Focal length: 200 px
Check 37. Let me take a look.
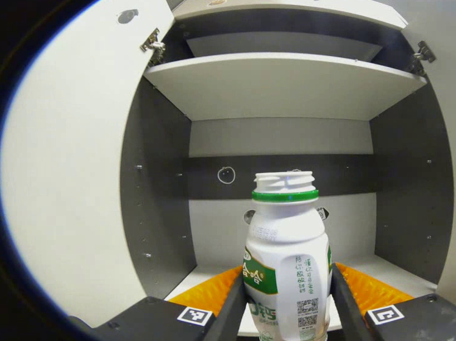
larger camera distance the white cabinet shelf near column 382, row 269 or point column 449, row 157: white cabinet shelf near column 382, row 269
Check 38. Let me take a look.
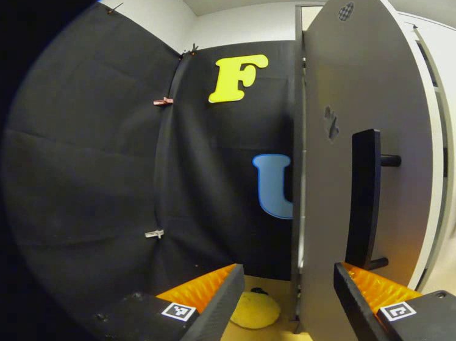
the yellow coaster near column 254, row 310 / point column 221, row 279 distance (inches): 23.1
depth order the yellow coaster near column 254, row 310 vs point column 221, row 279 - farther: yellow coaster near column 254, row 310
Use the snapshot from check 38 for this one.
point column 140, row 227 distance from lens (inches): 32.1
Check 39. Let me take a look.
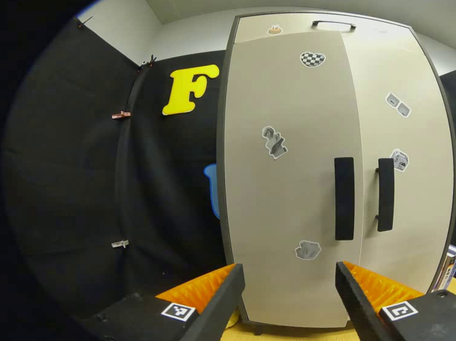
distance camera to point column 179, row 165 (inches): 37.3
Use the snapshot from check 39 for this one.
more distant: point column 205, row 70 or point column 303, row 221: point column 205, row 70
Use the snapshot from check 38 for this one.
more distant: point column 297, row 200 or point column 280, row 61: point column 280, row 61
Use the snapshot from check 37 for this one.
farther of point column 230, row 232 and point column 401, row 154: point column 230, row 232
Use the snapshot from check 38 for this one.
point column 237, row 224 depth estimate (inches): 35.6
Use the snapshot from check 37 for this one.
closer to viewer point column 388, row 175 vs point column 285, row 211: point column 285, row 211
